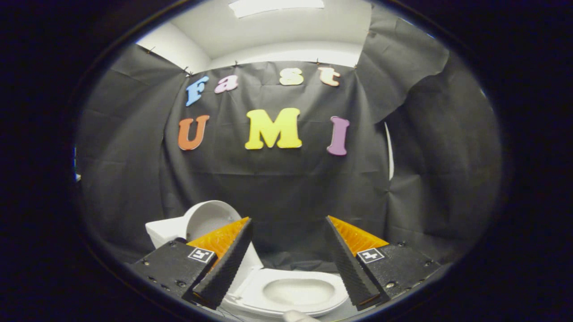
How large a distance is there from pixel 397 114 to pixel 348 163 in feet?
1.75

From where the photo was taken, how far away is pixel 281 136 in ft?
3.27

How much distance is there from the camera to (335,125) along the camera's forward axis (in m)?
0.99

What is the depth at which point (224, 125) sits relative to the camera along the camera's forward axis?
3.353 ft

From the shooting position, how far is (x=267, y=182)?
993mm

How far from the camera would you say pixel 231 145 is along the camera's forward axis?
1004 millimetres

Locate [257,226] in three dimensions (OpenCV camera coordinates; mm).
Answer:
(-253, 560, 985)

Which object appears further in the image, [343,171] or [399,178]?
[343,171]

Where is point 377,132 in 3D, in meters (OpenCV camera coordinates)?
(0.627, -0.258, 0.880)

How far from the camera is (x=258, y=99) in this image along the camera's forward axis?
1.04 metres

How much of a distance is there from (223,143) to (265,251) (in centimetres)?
107.2

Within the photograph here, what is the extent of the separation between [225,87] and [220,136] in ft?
1.87

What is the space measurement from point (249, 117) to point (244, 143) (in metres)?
0.23

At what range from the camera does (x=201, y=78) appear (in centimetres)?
109.2

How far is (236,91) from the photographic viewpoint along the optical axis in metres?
1.06

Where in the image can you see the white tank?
[164, 231]

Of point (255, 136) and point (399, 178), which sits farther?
point (255, 136)

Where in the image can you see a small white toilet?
(295, 293)
